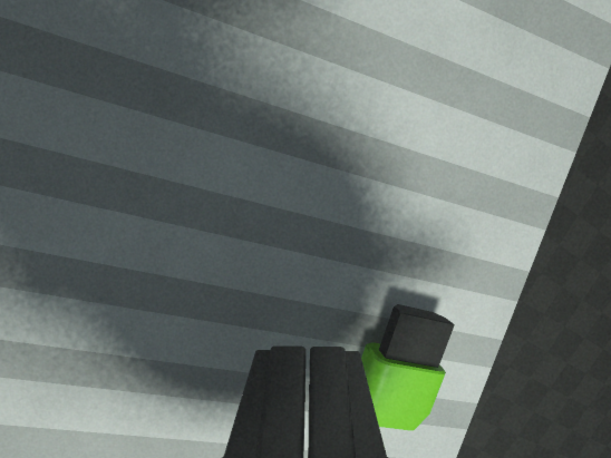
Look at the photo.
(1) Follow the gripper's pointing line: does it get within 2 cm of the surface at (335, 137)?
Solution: Nope.
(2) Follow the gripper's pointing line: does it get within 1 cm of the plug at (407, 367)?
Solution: Nope.
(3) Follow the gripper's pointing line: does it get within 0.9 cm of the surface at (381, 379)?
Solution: Nope.
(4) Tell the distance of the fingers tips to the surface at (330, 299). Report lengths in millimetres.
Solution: About 29 mm.
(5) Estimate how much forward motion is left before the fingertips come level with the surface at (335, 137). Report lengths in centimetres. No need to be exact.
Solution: About 4 cm.
